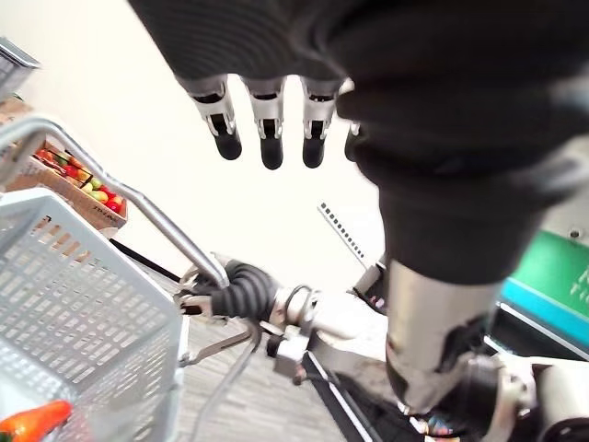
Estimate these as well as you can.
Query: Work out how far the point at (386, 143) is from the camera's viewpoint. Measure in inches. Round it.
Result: I'd estimate 3 in.
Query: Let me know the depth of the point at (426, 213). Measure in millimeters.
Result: It's 78 mm away.
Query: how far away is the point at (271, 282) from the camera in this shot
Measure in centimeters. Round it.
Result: Depth: 28 cm.
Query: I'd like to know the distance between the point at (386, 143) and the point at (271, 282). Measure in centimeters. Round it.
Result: They're about 23 cm apart.
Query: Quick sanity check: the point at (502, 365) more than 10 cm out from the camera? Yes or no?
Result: Yes.
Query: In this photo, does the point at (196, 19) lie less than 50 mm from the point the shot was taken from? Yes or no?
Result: No.
